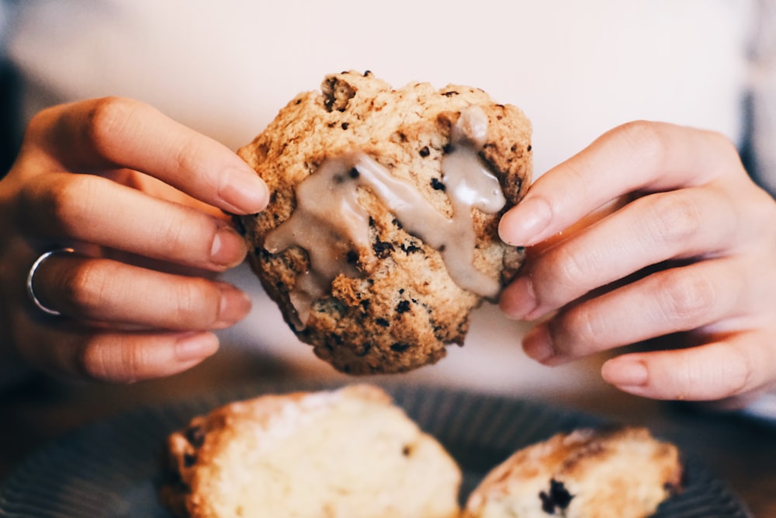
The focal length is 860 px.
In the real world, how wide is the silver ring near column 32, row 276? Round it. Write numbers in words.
two centimetres
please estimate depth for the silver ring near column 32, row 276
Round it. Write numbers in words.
twenty-six centimetres
